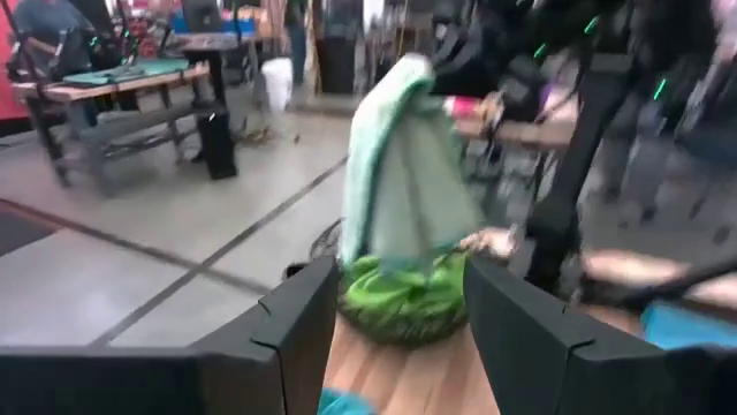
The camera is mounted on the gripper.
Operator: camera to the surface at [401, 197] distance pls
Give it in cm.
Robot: It's roughly 39.7 centimeters from the lens.
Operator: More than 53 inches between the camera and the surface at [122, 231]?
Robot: Yes
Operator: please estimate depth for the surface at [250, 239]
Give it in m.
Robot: Its depth is about 2.480 meters.
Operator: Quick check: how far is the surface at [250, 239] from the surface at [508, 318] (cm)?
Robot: I get 254.6 centimeters.
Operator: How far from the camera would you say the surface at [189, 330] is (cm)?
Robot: Maybe 177.3 centimeters.
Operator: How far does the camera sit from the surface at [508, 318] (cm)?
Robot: The depth is 7.9 centimeters.
